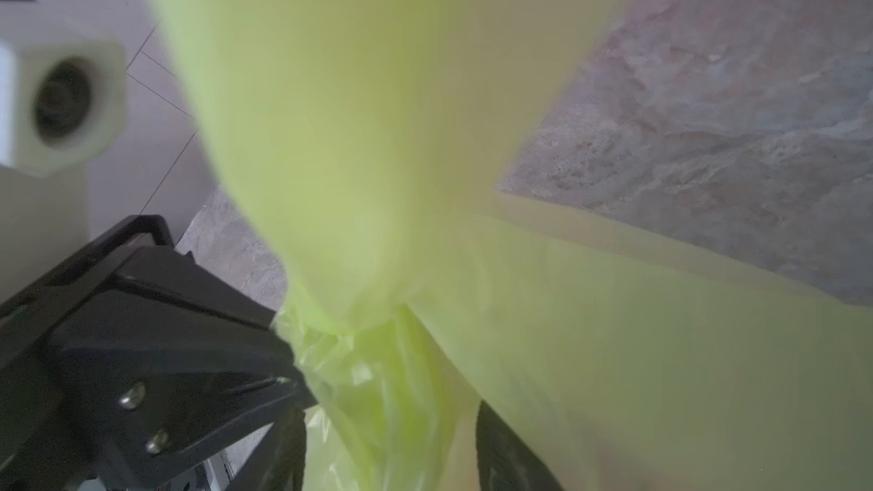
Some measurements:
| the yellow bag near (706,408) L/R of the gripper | right |
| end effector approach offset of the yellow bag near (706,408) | 7.4 cm |
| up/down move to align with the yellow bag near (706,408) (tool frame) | down by 9.9 cm |
